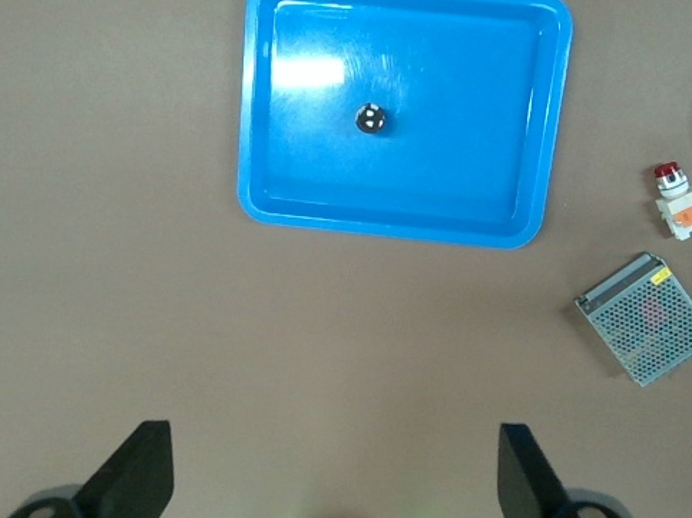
So how far away from us is the blue plastic tray @ <552, 110> in this picture, in m? Format: JSON
Answer: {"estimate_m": 0.566}
Taking depth into account, what's the distance between the surface at <479, 195> and the blue plastic tray @ <552, 110>, in m? Format: JSON
Answer: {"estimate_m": 0.118}
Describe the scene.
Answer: A blue plastic tray with a small black, white-spotted object in it sits on a plain beige-grey surface. To the right are a perforated metal box with a yellow label and a small white item with a red top, both partly cut off or near the photo's edge. Two dark gripper fingers show at the bottom.
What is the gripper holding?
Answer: The gripper isn't holding anything.
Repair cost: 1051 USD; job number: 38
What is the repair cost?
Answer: 1051 USD
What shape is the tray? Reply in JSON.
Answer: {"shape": "rectangle with rounded corners"}
